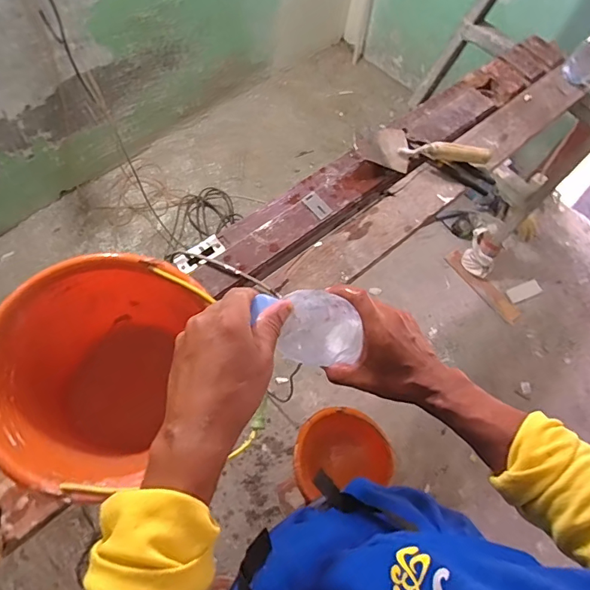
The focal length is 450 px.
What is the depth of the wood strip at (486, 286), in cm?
162.1
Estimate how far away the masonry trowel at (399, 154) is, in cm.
92.1
